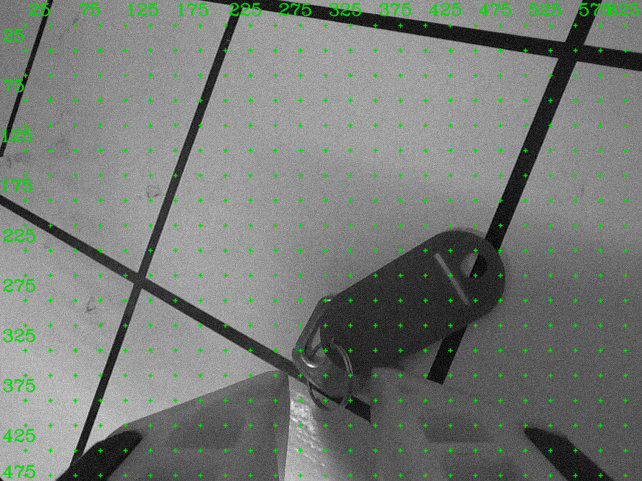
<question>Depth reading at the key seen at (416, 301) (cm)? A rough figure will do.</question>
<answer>~10cm.</answer>
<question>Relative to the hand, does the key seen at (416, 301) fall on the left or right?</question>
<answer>Right.</answer>
